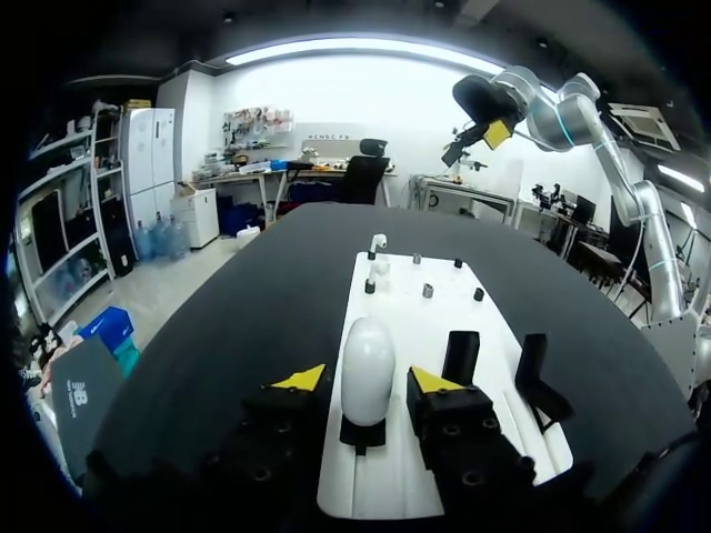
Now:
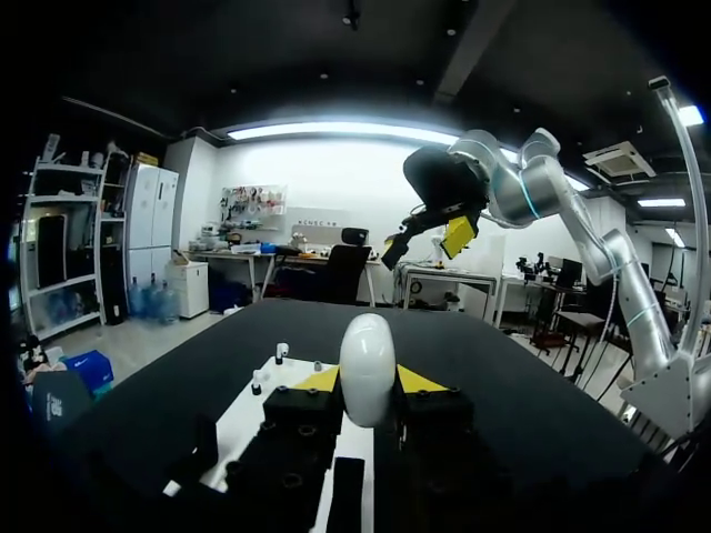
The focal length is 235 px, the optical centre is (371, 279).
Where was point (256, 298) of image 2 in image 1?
[268, 216]
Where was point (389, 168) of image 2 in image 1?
[406, 82]
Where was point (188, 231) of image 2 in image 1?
[190, 162]
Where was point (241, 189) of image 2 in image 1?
[244, 111]
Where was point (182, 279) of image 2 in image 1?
[190, 209]
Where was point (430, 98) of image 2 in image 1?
[451, 20]
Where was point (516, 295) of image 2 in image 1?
[530, 220]
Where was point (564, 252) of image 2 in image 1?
[580, 189]
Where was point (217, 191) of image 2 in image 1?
[218, 117]
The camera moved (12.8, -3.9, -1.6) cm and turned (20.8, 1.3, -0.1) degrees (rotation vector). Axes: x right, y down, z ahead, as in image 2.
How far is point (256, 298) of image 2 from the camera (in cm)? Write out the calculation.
Match in image 1: (268, 216)
Lens distortion: too large to triangulate
Depth ≈ 255.9 cm
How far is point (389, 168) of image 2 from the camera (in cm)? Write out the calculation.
Match in image 1: (406, 82)
Lens distortion: too large to triangulate
Depth ≈ 298.5 cm
